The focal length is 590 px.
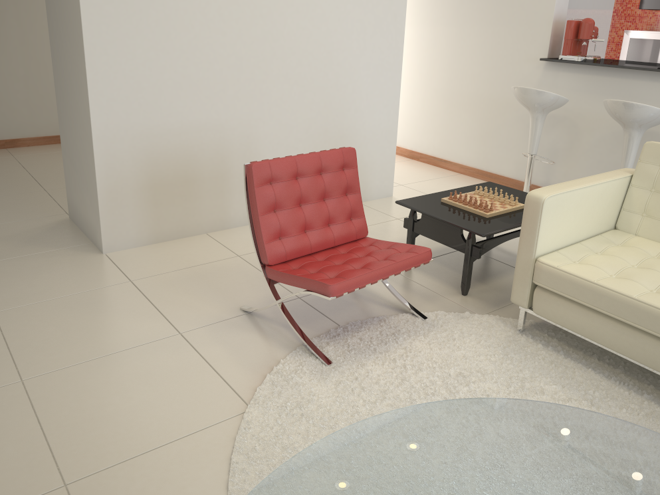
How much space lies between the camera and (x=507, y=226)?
3.26 meters

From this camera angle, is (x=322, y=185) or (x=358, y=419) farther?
(x=322, y=185)

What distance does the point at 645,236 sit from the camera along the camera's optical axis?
10.1 feet

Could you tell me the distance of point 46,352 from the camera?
8.86 feet

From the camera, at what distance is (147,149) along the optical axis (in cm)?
369

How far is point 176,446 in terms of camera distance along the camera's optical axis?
2172 mm

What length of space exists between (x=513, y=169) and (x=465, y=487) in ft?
14.5

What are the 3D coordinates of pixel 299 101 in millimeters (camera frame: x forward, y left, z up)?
(4258, 224, 1067)

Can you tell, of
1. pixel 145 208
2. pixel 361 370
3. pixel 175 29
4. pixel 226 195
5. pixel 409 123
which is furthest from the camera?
pixel 409 123

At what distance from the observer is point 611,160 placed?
4704mm

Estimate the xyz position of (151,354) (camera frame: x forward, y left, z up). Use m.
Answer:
(2.72, 0.81, -0.49)

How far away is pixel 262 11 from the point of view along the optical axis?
12.6 feet

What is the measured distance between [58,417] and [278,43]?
2.76 meters

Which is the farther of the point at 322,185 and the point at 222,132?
the point at 222,132

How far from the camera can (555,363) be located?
2758mm

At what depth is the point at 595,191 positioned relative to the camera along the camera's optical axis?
117 inches

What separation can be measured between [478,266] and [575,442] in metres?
2.18

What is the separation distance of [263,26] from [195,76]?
593 millimetres

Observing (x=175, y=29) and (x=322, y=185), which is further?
(x=175, y=29)

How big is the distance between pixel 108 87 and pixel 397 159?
3662mm

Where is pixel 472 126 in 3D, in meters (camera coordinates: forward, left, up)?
(5.75, -1.41, 1.20)

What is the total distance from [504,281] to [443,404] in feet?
6.40

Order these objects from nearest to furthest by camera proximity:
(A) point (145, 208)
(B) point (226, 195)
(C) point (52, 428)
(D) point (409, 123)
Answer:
(C) point (52, 428) < (A) point (145, 208) < (B) point (226, 195) < (D) point (409, 123)
